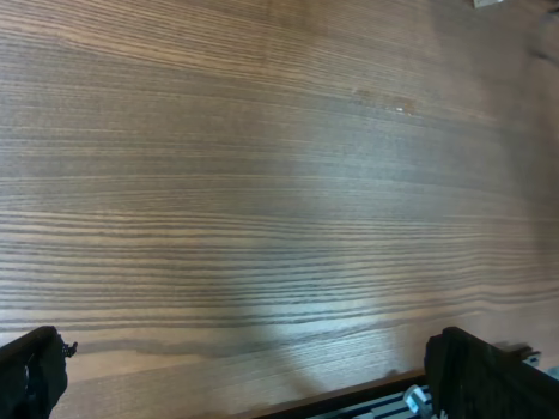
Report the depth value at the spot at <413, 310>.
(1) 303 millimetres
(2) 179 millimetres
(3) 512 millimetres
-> (3) 512 millimetres
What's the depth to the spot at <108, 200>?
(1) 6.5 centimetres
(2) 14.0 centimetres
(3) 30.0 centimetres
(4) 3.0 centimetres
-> (3) 30.0 centimetres
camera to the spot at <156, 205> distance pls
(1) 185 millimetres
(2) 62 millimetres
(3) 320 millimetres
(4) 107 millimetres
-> (3) 320 millimetres
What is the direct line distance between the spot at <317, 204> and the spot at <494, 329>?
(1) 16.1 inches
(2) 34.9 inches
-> (1) 16.1 inches
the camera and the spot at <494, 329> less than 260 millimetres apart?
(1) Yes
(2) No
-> (2) No
